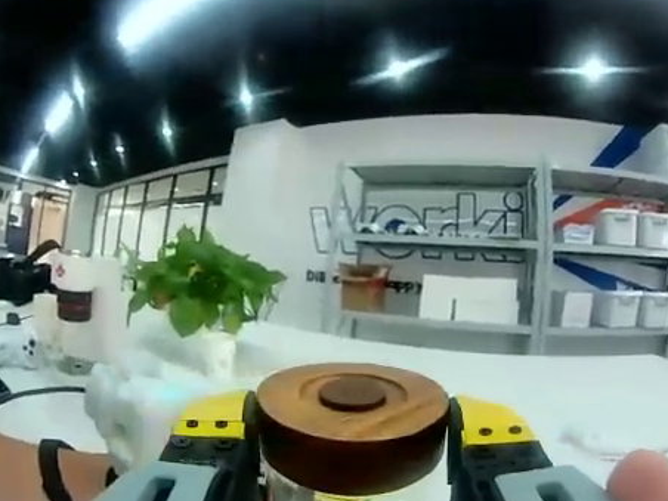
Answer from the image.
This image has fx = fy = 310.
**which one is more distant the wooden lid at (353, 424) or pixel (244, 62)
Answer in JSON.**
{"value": "pixel (244, 62)"}

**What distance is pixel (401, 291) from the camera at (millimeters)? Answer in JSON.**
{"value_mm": 2581}

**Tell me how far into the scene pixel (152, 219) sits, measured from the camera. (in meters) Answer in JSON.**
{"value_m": 4.725}

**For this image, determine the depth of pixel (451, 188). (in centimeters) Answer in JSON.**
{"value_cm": 254.5}

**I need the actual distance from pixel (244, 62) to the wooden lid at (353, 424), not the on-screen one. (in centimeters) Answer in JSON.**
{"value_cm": 320.2}

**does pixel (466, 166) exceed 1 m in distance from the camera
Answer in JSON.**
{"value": true}

